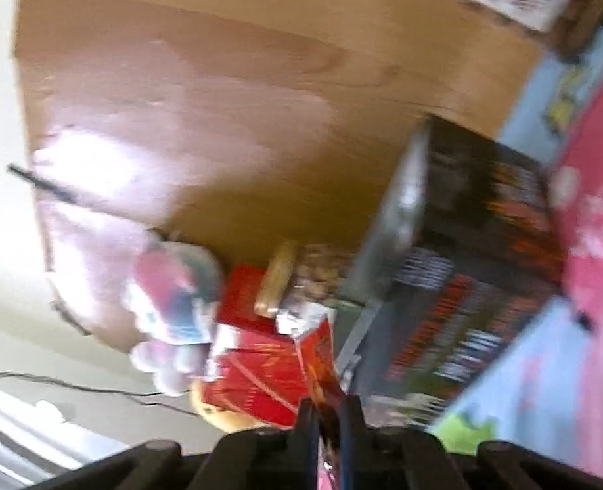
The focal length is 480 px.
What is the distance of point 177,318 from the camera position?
1.981 feet

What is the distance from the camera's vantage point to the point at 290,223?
0.624 metres

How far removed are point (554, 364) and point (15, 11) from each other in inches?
25.32

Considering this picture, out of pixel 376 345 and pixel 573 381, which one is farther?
pixel 376 345

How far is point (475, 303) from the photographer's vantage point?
0.248 meters

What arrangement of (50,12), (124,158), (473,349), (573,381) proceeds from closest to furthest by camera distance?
1. (573,381)
2. (473,349)
3. (50,12)
4. (124,158)

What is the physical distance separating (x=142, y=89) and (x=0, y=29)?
228 mm

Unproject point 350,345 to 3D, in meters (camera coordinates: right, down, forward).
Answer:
(0.030, 0.063, 0.300)

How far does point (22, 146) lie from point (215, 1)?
377 mm

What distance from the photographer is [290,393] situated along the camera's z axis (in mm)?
618

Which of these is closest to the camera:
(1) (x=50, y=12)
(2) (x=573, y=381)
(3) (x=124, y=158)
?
(2) (x=573, y=381)

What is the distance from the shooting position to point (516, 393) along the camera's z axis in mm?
222

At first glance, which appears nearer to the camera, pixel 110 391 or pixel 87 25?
pixel 87 25

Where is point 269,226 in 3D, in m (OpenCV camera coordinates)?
(-0.041, -0.024, 0.633)

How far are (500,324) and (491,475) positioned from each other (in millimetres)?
193

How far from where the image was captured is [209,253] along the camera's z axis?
66.8 cm

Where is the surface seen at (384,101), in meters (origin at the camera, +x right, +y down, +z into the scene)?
(0.084, -0.150, 0.489)

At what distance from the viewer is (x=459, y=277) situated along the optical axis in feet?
0.791

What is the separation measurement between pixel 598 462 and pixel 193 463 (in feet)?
0.487

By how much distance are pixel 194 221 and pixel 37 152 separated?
0.837ft

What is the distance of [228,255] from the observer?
68.3 centimetres

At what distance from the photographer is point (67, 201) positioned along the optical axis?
2.199 feet

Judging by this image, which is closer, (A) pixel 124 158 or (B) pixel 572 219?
(B) pixel 572 219
